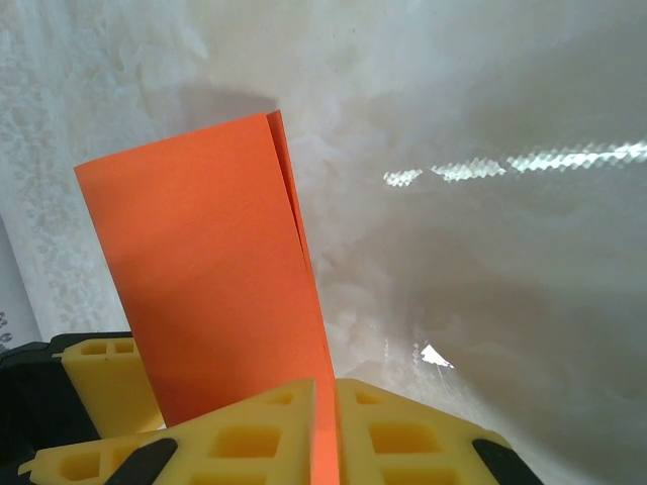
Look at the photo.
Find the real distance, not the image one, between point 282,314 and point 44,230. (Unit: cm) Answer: 37.2
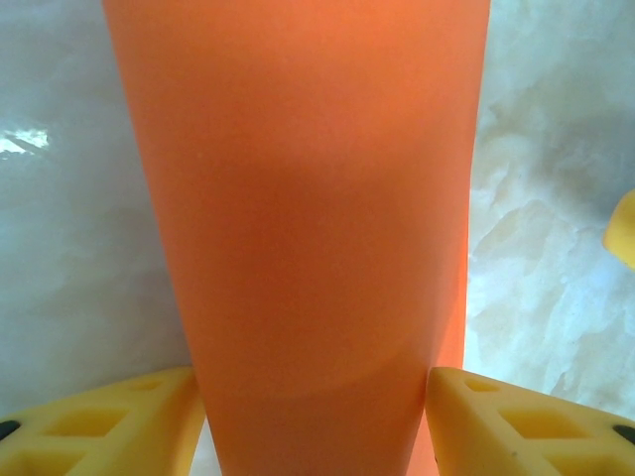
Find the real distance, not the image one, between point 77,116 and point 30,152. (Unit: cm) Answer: 1.0
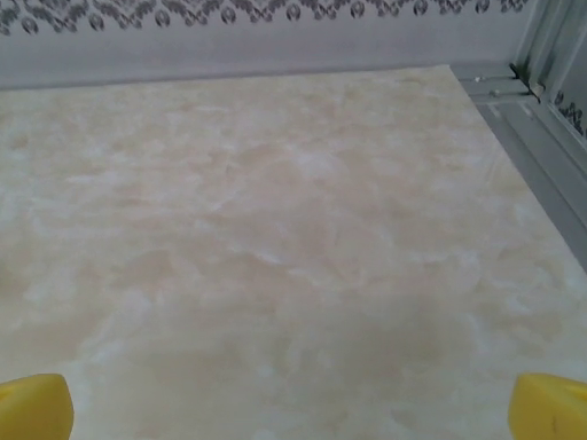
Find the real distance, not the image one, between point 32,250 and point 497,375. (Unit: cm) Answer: 26.4
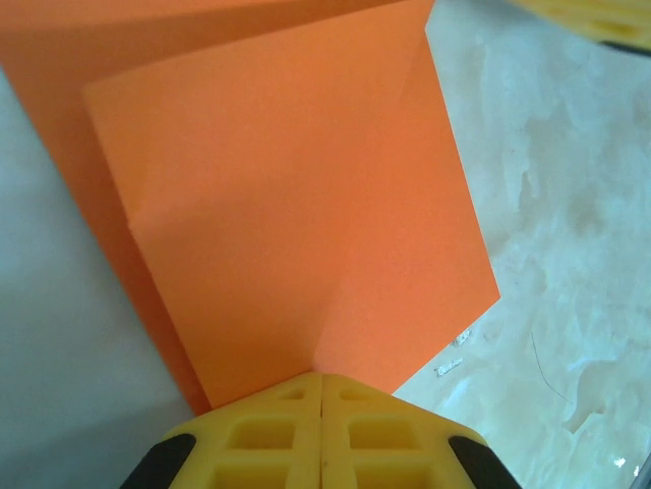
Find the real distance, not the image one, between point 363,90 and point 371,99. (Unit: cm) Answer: 0.3
